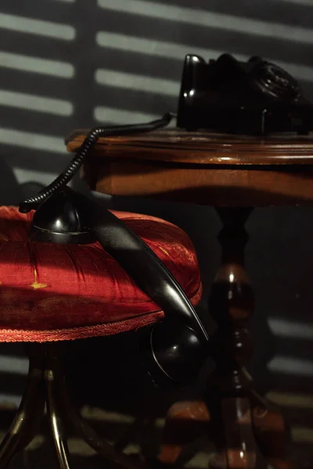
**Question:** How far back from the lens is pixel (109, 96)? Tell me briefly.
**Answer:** 143.0 centimetres, roughly.

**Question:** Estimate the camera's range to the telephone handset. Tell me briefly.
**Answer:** About 87.1 centimetres.

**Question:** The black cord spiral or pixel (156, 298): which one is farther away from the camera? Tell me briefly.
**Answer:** My answer is the black cord spiral.

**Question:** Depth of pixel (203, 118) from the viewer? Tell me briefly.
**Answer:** Looks like 114.7 centimetres.

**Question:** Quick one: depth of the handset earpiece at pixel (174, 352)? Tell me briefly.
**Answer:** The depth is 85.1 centimetres.

